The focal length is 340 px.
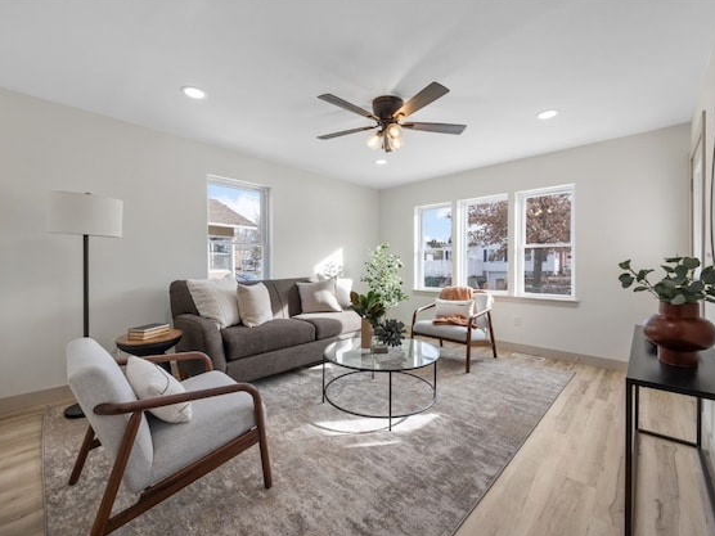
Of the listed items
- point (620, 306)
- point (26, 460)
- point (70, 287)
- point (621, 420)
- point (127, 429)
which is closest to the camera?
point (127, 429)

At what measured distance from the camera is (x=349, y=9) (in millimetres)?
1704

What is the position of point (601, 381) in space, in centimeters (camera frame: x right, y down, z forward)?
(230, 107, 315)

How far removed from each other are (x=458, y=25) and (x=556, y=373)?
3.17 metres

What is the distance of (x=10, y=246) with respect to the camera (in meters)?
2.57

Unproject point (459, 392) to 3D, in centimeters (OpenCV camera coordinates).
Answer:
(88, 107, 288)

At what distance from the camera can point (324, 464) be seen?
1.89 m

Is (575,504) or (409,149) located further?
(409,149)

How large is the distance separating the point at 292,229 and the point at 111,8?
2.94 m

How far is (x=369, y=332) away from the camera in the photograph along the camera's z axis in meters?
2.79

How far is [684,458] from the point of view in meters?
1.94

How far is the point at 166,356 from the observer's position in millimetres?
2034

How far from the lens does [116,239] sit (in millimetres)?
3078

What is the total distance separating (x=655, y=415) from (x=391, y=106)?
9.80 feet

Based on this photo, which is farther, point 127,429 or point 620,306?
point 620,306

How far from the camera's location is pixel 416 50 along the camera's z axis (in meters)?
2.01

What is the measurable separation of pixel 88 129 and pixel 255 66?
5.93 ft

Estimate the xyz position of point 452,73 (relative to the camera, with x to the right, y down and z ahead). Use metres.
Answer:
(0.64, -1.31, 2.26)

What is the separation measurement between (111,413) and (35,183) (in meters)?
2.48

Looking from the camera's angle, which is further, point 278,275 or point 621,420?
point 278,275

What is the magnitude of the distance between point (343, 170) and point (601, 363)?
150 inches

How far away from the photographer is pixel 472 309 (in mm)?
3911

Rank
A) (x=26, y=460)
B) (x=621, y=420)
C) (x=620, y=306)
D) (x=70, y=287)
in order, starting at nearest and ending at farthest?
1. (x=26, y=460)
2. (x=621, y=420)
3. (x=70, y=287)
4. (x=620, y=306)
